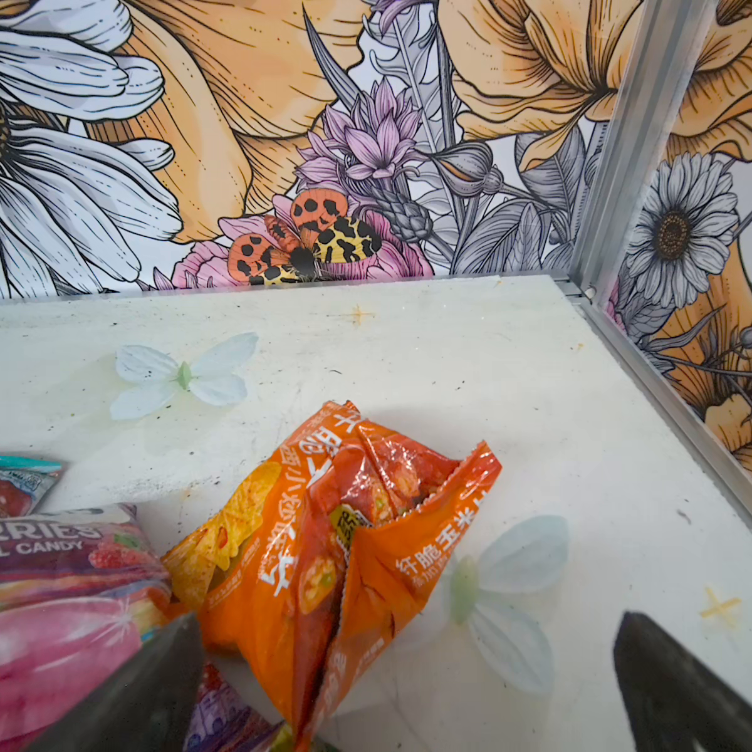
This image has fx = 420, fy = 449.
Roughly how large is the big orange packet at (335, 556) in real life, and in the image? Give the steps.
Physical size ≈ 10.2 cm
Opposite edges: (238, 649), (441, 455)
Size in pixels = √((441 − 238)² + (649 − 455)²) = 281 px
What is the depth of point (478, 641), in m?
0.190
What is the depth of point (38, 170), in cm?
34.6
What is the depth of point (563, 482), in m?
0.253
